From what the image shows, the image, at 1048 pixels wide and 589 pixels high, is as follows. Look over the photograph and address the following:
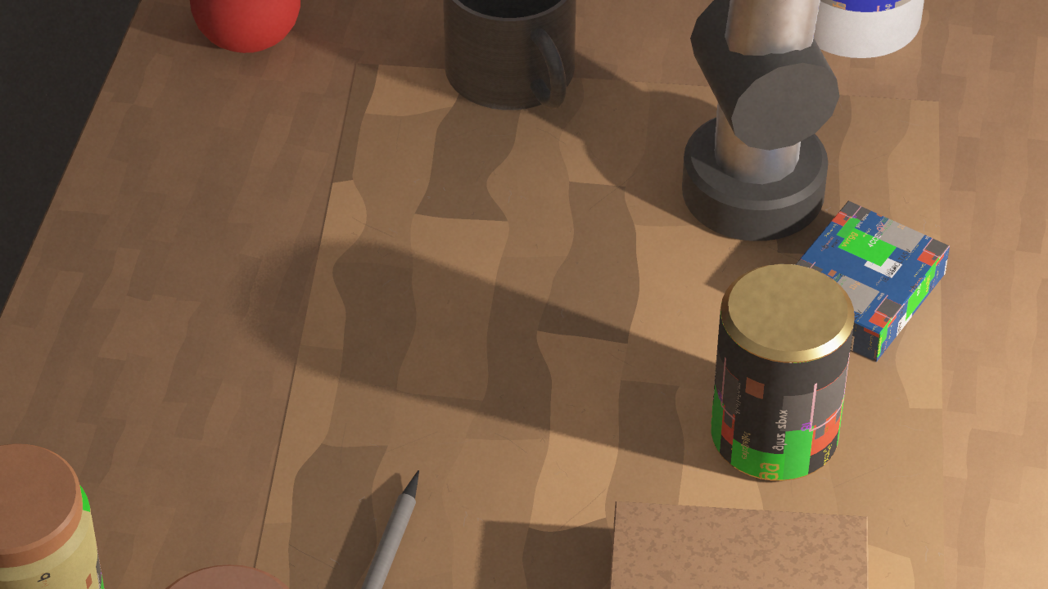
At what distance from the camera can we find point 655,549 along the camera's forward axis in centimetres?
151.9

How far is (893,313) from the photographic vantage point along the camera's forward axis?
165.4cm

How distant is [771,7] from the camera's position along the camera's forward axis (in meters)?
1.613

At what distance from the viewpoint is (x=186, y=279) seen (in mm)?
1707

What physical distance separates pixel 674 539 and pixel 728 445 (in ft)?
0.296

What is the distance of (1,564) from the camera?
1.426m

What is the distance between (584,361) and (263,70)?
331mm

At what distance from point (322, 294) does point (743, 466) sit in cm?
28.7

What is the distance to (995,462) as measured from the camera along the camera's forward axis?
1.609 meters

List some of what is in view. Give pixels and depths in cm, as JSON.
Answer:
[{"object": "mug", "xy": [510, 51], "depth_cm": 177.3}]

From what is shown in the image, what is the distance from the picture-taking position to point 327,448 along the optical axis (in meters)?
1.614

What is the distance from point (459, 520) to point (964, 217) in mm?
395

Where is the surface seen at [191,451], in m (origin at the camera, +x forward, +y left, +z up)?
(1.613, 0.192, -0.091)

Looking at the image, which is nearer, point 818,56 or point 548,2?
point 818,56

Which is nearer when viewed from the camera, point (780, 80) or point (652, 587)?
point (652, 587)

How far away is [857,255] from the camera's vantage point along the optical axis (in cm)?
168.6

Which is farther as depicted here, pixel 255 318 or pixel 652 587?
pixel 255 318

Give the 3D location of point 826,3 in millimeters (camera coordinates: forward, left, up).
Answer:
(1823, -198, 190)
